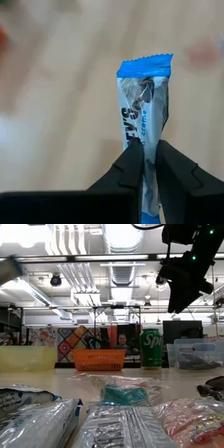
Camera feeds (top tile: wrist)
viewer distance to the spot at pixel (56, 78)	32 cm
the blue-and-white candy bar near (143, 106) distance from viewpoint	10 cm
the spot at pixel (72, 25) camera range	36 cm
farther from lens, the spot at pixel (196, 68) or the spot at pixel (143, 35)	The spot at pixel (143, 35)
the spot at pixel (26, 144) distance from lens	28 cm
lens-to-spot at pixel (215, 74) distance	25 cm
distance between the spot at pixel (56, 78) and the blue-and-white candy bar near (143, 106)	25 cm
